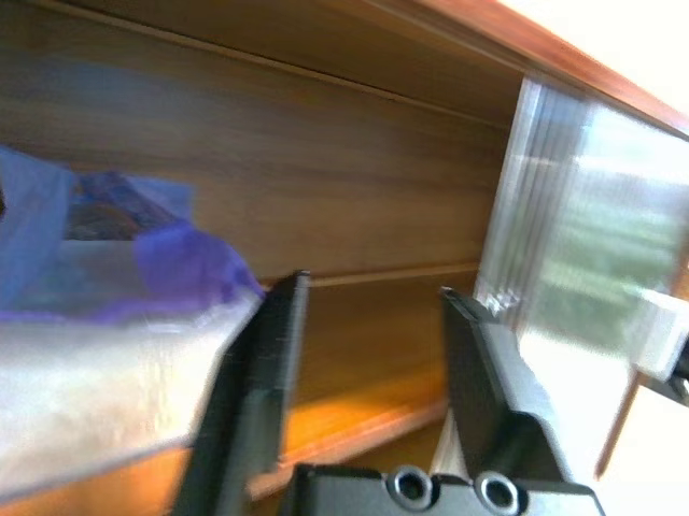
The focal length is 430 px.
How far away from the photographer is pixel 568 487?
63 mm

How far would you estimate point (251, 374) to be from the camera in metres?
0.073

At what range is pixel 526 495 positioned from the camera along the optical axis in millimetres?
62

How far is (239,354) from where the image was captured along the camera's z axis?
0.253ft

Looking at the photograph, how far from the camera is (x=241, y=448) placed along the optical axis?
60mm

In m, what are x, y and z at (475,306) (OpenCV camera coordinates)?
(0.031, 0.011, 0.102)

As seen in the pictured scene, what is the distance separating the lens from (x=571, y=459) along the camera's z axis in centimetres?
6.8

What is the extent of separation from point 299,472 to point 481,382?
0.042 meters

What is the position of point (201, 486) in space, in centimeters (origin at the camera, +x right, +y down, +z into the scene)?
(-1.9, 3.0, 5.5)

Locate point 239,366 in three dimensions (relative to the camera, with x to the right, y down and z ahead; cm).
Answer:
(-1.8, 1.9, 7.5)

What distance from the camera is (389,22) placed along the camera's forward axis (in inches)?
5.78

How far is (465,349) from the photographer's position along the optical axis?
0.298 ft

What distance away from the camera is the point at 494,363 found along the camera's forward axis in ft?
0.265
